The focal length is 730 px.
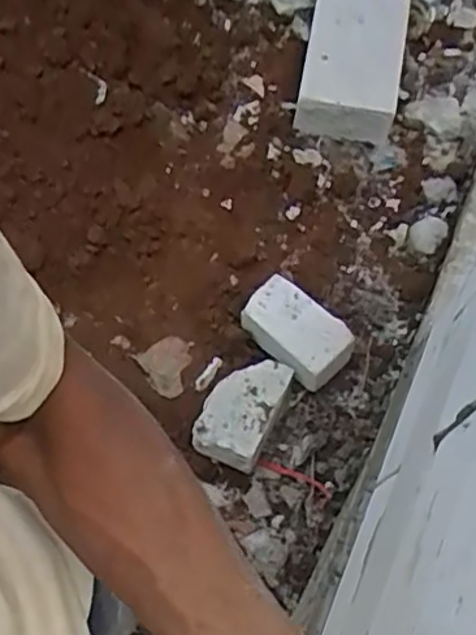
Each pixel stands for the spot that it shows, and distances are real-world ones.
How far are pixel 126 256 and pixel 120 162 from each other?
0.743 ft

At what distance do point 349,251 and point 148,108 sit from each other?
0.572m

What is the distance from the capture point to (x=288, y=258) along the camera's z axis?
5.139ft

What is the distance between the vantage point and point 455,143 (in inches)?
64.41

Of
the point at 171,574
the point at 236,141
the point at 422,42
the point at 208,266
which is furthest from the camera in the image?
the point at 422,42

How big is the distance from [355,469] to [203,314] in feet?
1.426

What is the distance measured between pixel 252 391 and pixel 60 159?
653 millimetres

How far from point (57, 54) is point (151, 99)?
235 millimetres

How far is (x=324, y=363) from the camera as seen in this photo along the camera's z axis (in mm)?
1321

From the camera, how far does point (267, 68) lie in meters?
1.799

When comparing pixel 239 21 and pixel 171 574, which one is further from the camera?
pixel 239 21

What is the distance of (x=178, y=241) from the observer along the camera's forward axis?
1.588 meters

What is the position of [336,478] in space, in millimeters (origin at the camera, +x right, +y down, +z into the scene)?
(190, 311, 1378)

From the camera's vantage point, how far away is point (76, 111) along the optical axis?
1670mm

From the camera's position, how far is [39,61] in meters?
1.728

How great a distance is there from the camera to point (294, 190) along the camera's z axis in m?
1.625

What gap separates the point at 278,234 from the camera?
156.6 centimetres

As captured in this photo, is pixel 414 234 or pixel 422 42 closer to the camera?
pixel 414 234

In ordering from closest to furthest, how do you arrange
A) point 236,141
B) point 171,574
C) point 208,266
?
1. point 171,574
2. point 208,266
3. point 236,141

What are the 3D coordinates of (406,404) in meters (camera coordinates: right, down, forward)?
(0.284, 0.147, 1.216)

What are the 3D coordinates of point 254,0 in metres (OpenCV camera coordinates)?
(0.042, -0.801, 1.987)

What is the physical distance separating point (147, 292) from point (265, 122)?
19.57 inches

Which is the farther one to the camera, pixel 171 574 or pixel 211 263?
pixel 211 263
